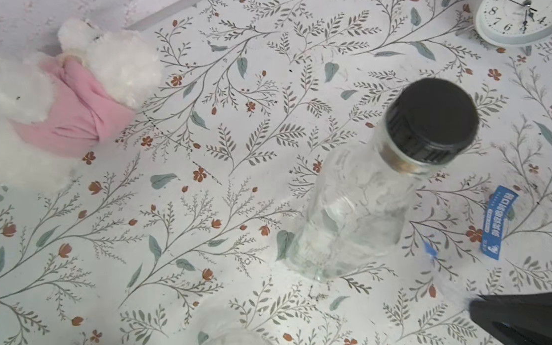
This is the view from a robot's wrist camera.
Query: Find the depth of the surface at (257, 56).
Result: 449 millimetres, roughly.
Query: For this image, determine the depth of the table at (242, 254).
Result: About 358 millimetres from the camera.
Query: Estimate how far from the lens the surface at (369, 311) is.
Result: The surface at (369, 311) sits about 342 millimetres away.
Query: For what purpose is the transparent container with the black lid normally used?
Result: Holding drinks
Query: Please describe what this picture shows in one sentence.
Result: A clear bottle with a black lid stands on a floral-patterned surface, with a fluffy white plush toy in pink at the upper left, part of a white clock at the upper right, and a blue-labelled item near a dark gripper tip at the lower right.
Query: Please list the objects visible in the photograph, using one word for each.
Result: Bottle, plush, clock, packet, tablecloth, gripper
